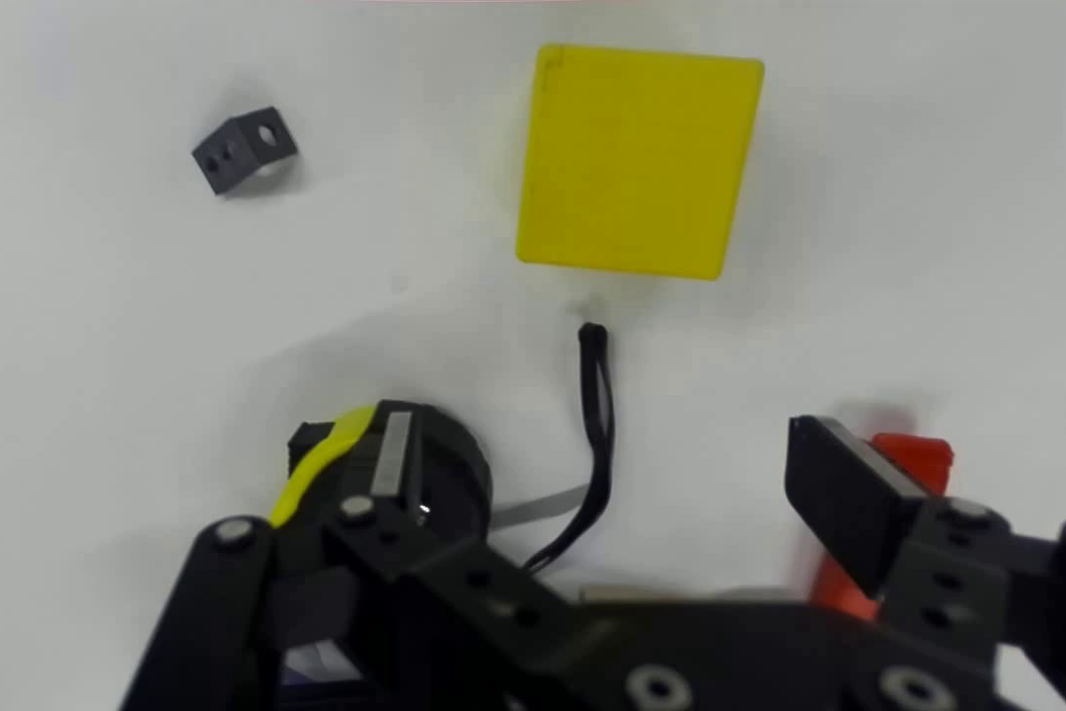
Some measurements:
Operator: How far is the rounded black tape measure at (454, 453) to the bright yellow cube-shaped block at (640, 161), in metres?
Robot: about 0.106 metres
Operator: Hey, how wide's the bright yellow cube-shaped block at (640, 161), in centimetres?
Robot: about 4.9 centimetres
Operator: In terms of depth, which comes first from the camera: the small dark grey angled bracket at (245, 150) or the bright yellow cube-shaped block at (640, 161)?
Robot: the bright yellow cube-shaped block
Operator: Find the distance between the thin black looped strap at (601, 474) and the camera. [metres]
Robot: about 0.229 metres
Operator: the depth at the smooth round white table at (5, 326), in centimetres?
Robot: about 23.8 centimetres
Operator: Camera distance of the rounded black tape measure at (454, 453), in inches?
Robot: about 8.4 inches
